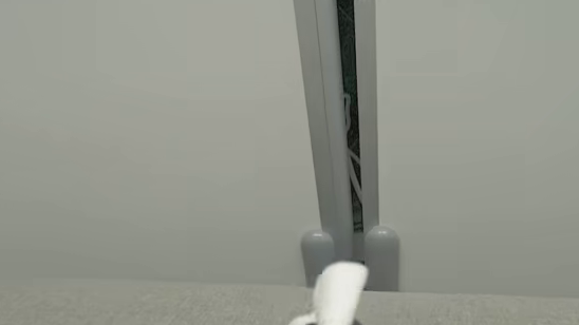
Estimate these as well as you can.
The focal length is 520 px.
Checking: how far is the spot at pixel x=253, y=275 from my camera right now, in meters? ~0.610 m
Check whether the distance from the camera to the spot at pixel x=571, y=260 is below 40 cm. no
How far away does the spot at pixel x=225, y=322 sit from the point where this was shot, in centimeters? ~27.6 cm
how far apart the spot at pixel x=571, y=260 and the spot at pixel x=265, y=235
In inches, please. ~12.8 in
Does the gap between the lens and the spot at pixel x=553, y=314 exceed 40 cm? no
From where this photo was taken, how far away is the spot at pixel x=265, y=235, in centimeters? ~57.8 cm
